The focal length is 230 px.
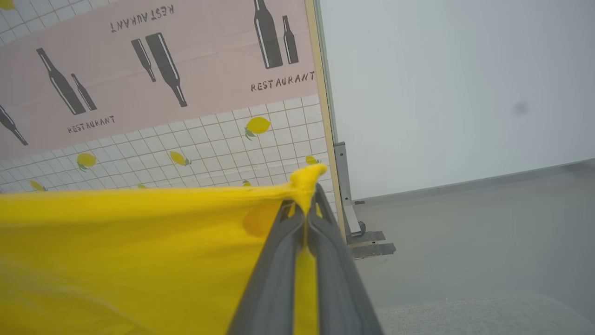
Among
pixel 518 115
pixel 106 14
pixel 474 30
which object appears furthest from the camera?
pixel 518 115

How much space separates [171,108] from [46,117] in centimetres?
39.5

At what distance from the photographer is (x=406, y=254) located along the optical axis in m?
0.80

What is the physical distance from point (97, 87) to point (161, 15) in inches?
10.92

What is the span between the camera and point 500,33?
0.64m

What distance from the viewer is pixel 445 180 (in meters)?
0.91

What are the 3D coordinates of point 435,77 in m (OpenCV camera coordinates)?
(0.421, -0.268, 0.695)

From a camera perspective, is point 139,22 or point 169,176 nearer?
point 139,22

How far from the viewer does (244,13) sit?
52.2cm

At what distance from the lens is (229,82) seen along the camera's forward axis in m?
0.60

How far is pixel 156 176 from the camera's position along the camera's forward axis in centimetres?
75.1

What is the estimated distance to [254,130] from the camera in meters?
0.67

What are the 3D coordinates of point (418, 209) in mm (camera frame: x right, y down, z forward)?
(502, 184, 949)

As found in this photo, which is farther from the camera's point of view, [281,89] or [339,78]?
[339,78]

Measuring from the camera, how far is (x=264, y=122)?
655 mm

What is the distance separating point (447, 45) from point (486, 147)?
16.71 inches

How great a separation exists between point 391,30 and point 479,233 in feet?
2.45
